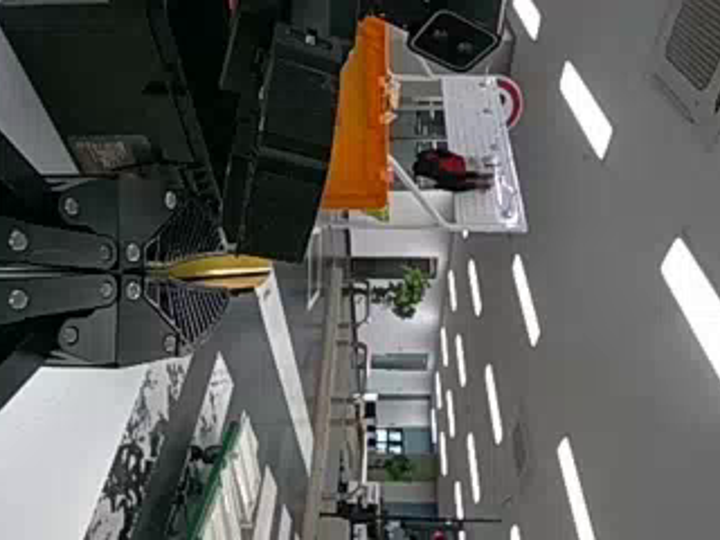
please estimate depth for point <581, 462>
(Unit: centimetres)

approx. 415.4 centimetres

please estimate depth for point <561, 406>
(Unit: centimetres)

approx. 469.5 centimetres

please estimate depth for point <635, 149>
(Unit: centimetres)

approx. 333.8 centimetres

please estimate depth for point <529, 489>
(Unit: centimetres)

approx. 569.8 centimetres

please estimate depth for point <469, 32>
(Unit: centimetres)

approx. 29.8 centimetres

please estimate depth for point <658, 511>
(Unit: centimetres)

approx. 291.9 centimetres

